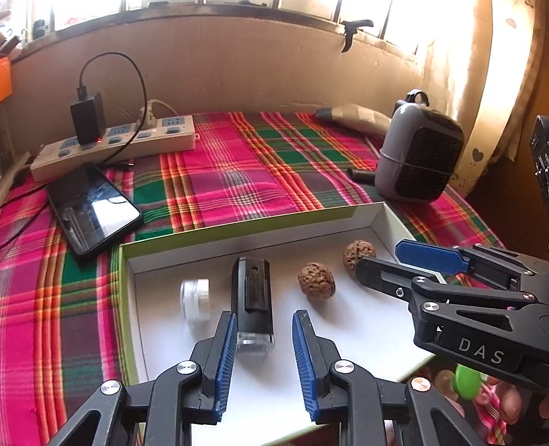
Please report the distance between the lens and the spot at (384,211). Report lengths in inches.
9.6 inches

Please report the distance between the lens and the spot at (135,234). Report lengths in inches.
8.2 inches

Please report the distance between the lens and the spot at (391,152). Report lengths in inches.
10.8 inches

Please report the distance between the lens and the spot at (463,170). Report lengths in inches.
29.3 inches

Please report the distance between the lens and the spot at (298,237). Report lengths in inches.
8.9 inches

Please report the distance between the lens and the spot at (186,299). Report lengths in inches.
5.8 inches

